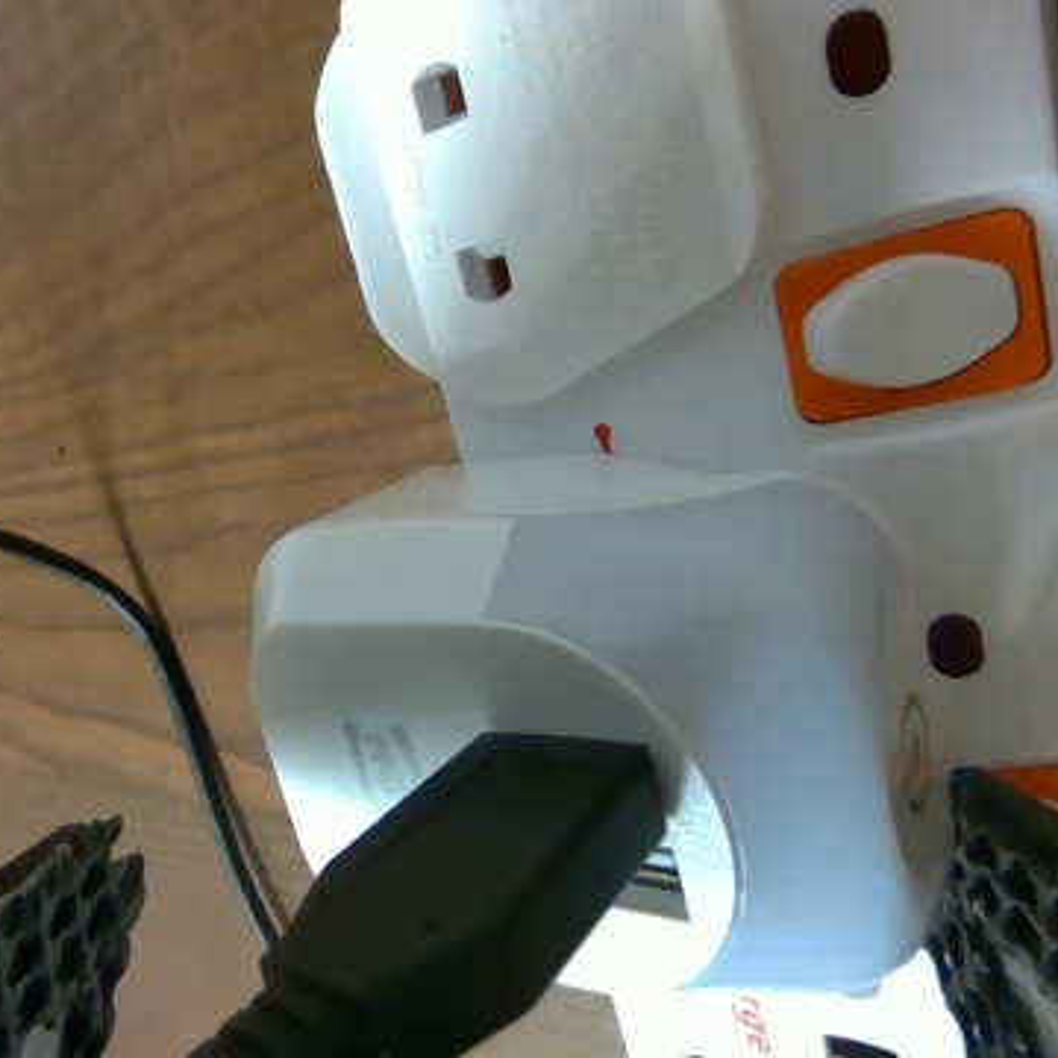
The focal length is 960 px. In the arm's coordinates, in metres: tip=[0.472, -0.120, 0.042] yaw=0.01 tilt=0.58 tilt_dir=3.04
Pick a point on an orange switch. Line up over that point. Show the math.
Orange switch: at (891, 295)
Going straight down, the gripper lands at: (699, 648)
Offset right in the image ≈ 0.025 m
Offset up in the image ≈ 0.056 m
Image right, in the arm's axes = (cos(yaw), sin(yaw)) = (cos(0.01), sin(0.01)) = (1.000, 0.010)
Image up, in the arm's axes = (-sin(yaw), cos(yaw)) = (-0.010, 1.000)
Move = offset right × image right + offset up × image up = 0.025 × (1.000, 0.010) + 0.056 × (-0.010, 1.000) = (0.024, 0.056) m
New position = tip + move = (0.472, -0.120) + (0.024, 0.056) = (0.496, -0.064) m
Distance to move = √(0.024² + 0.056²) = 0.061 m
Already lined up (within 0.02 m)? 0.061 ≥ 0.02, so no
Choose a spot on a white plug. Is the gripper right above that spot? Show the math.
White plug: at (539, 142)
Going straight down, the gripper lands at: (699, 648)
Offset right in the image ≈ -0.010 m
Offset up in the image ≈ 0.068 m
Image right, in the arm's axes = (cos(yaw), sin(yaw)) = (cos(0.01), sin(0.01)) = (1.000, 0.010)
Image up, in the arm's axes = (-sin(yaw), cos(yaw)) = (-0.010, 1.000)
Move = offset right × image right + offset up × image up = -0.010 × (1.000, 0.010) + 0.068 × (-0.010, 1.000) = (-0.011, 0.068) m
New position = tip + move = (0.472, -0.120) + (-0.011, 0.068) = (0.461, -0.052) m
Distance to move = √((-0.011)² + 0.068²) = 0.069 m
Lined up (within 0.02 m)? 0.069 ≥ 0.02, so no
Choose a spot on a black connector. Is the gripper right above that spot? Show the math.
Black connector: at (454, 909)
Going straight down, the gripper lands at: (699, 648)
Offset right in the image ≈ 0.015 m, ignoring height (the point only appears left of the landing spot because of the viewpoint)
Offset up in the image ≈ 0.024 m, ignoring height (the point only appears below the landing spot because of the viewpoint)
Image right, in the arm's axes = (cos(yaw), sin(yaw)) = (cos(0.01), sin(0.01)) = (1.000, 0.010)
Image up, in the arm's axes = (-sin(yaw), cos(yaw)) = (-0.010, 1.000)
Move = offset right × image right + offset up × image up = 0.015 × (1.000, 0.010) + 0.024 × (-0.010, 1.000) = (0.015, 0.024) m
New position = tip + move = (0.472, -0.120) + (0.015, 0.024) = (0.487, -0.096) m
Distance to move = √(0.015² + 0.024²) = 0.028 m
Lined up (within 0.02 m)? 0.028 ≥ 0.02, so no
